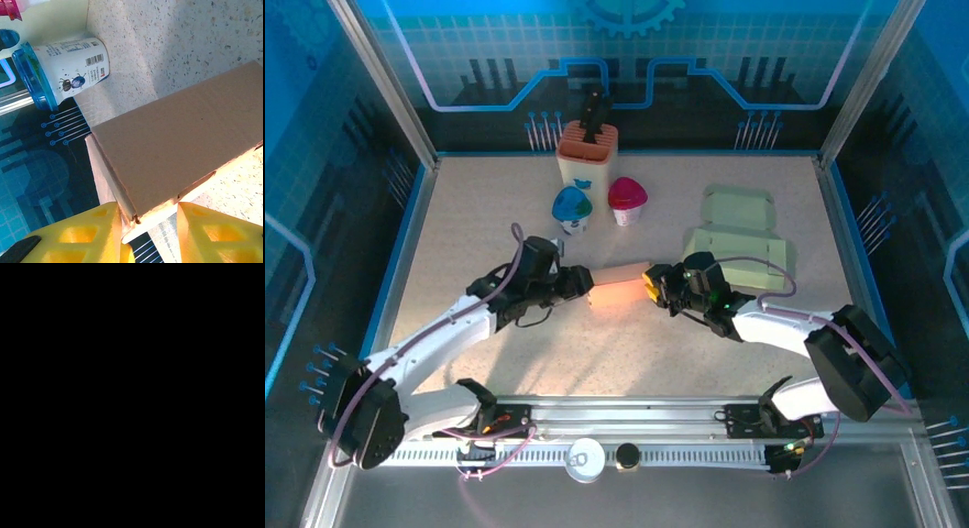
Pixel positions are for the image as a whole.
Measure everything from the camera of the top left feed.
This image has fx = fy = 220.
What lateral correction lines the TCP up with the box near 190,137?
right: 1.7 cm
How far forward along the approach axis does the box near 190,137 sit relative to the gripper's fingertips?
1.2 cm
